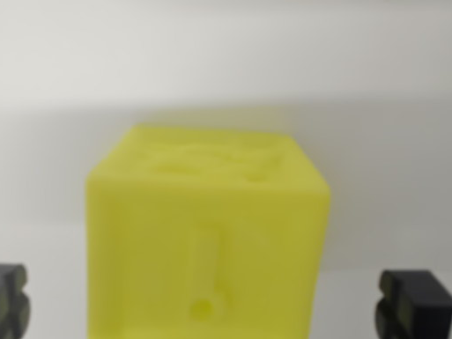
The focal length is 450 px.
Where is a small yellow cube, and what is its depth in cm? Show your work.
Position in the image: (206, 219)
Edge pixels: (88, 248), (321, 248)
Apparent size = 321 - 88 = 233 px
Actual size ≈ 5.6 cm
Depth = focal length * actual size / apparent size = 450 * 5.6 / 233 = 10.8 cm
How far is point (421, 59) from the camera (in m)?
0.141
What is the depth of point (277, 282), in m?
0.108
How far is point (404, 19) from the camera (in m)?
0.137
